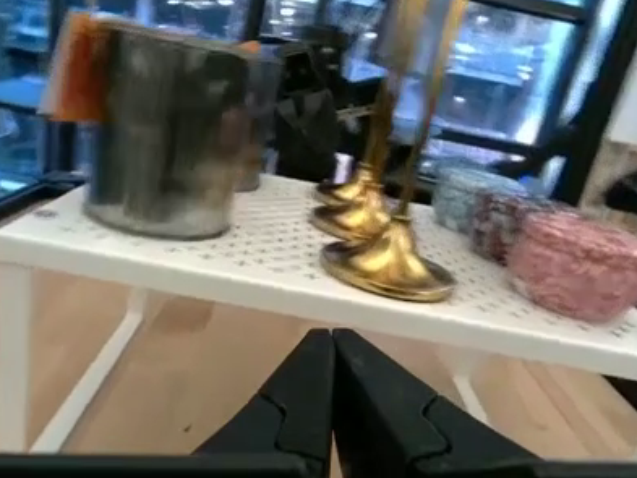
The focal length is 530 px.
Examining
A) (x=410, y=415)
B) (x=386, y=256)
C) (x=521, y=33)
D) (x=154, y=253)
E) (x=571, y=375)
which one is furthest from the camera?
(x=521, y=33)

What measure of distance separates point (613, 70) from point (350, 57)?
1.116 feet

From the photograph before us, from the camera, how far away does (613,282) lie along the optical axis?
0.25m

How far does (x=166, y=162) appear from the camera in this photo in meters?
0.23

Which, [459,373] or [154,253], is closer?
[154,253]

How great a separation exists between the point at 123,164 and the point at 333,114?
0.36 meters

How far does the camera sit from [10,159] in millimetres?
3042

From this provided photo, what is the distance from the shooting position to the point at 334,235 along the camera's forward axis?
0.31 m

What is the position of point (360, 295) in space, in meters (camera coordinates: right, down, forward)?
(0.018, 0.025, 0.227)

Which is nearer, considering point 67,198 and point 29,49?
point 67,198

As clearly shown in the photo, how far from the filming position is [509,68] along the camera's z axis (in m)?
3.60

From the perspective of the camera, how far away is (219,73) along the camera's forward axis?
230mm

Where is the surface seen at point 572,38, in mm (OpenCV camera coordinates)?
(1641, -1300, 3567)

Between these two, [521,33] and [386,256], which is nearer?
[386,256]

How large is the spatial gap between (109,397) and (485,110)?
3673mm

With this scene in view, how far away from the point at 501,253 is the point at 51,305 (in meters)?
0.37

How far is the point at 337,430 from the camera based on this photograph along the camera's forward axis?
0.09 meters

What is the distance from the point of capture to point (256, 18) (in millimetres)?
1199

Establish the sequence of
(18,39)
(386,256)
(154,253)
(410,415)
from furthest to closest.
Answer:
(18,39) > (386,256) > (154,253) > (410,415)

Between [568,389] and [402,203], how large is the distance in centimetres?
36.4

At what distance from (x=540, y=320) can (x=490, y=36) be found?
3666 millimetres

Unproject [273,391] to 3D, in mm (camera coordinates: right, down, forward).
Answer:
(-7, 22, 75)

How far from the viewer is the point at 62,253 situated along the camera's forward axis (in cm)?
21.0
